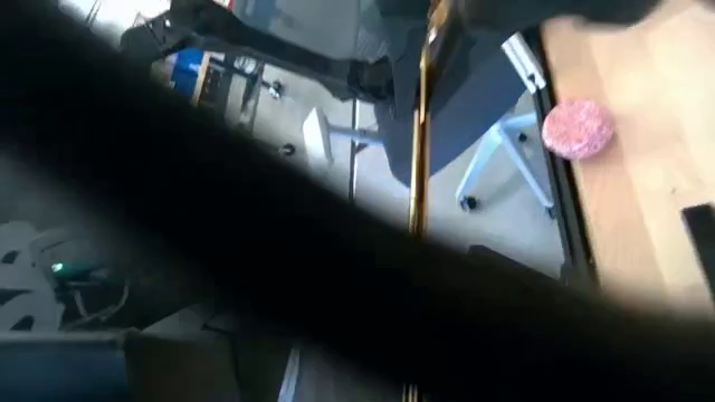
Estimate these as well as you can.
Range to pixel 608,187? Roughly is fine. Say it as you would aloud. Three hundred seventy-one millimetres
So how far away from us is pixel 616,32 in this picture? Roughly is fine. Say it as you would aloud. Four hundred five millimetres
need distance pixel 608,187 to pixel 616,32
Roughly is fine. Say it as you would aloud. One hundred eighty-two millimetres
What's the range from the camera to pixel 699,111? Roughly is fine. Say it as you would aloud. Three hundred twenty-four millimetres
